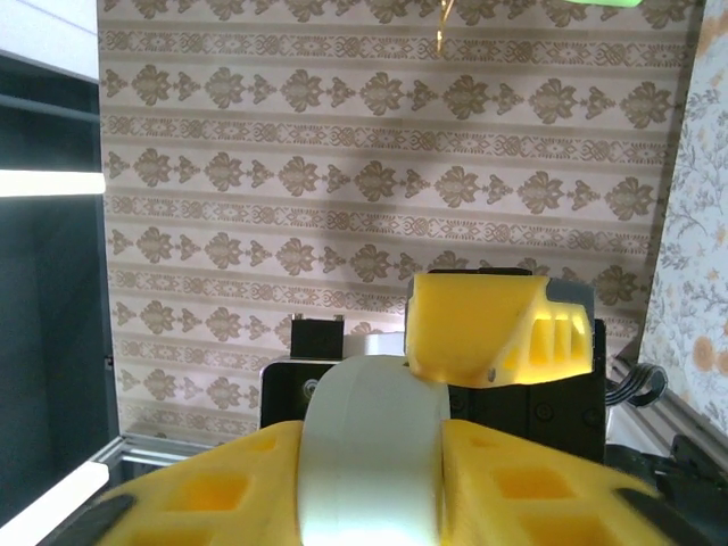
[INFO] distance from camera to the spot at pixel 503,47 (cm): 69
[INFO] more remote of the spot at pixel 383,105 and the spot at pixel 35,146: spot at pixel 35,146
[INFO] farther from camera (the spot at pixel 218,187 vs the spot at pixel 415,399): spot at pixel 218,187
[INFO] the spot at pixel 387,51 depth (from camera) (cm): 71
